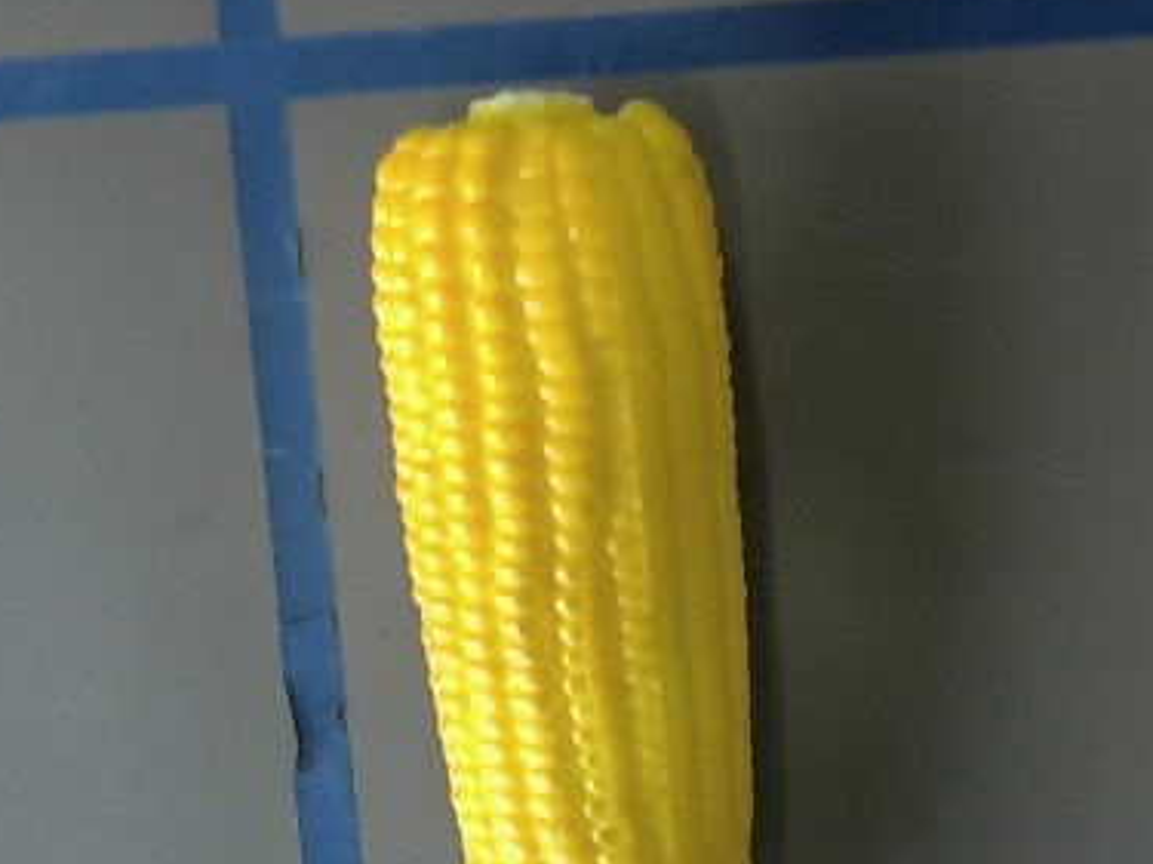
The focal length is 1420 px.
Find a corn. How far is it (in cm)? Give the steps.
Location: (551, 305)
Edges: (424, 633), (742, 601)
Span in the image = sqrt((742 - 424)**2 + (633 - 601)**2) = 320 px
Physical span ~ 4.8 cm
Depth = focal length * physical span / span in the image = 1420 * 4.8 / 320 = 21.3 cm
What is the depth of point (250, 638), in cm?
24.5
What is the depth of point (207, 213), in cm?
23.5
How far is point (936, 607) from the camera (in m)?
0.244
